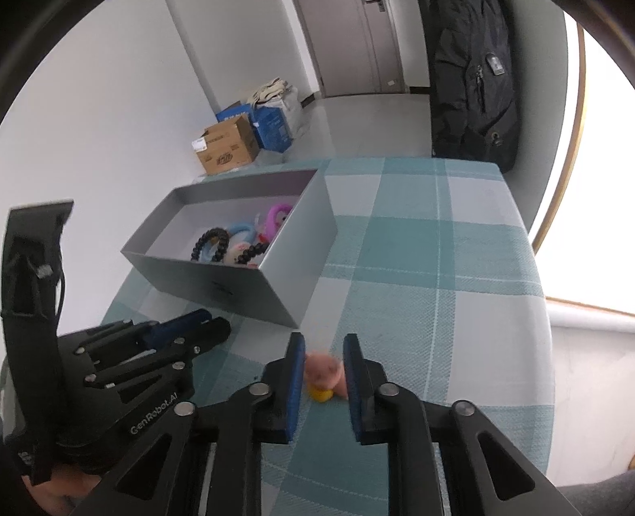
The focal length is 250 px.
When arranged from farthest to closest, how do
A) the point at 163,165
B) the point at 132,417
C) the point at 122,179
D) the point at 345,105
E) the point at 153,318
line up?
the point at 345,105
the point at 163,165
the point at 122,179
the point at 153,318
the point at 132,417

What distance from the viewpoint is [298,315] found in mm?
158

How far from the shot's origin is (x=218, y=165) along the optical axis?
109.7 centimetres

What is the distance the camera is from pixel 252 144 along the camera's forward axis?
1.11m

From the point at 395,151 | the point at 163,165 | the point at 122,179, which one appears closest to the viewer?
the point at 122,179

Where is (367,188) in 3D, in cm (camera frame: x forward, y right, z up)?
(25.0, 5.1, 7.3)

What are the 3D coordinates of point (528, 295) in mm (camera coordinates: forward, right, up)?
(126, 146, -23)

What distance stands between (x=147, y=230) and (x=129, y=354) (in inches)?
5.48

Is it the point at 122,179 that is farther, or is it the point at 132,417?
the point at 122,179

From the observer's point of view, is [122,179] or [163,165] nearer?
[122,179]

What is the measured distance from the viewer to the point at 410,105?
63.34 inches

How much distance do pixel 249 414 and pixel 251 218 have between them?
19.4 centimetres

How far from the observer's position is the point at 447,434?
0.06m

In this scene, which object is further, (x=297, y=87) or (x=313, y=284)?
(x=297, y=87)

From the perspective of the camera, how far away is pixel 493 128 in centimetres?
29.1

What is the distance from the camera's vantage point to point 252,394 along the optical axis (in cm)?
7.0

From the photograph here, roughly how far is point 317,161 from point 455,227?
20.6cm

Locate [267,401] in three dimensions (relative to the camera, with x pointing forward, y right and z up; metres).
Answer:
(0.069, -0.016, -0.046)

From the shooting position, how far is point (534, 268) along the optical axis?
0.14 meters

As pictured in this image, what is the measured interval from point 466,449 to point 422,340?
0.09 meters

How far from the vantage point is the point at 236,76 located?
48.58 inches

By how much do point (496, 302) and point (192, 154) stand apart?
4.410ft

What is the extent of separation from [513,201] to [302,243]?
20.8 centimetres
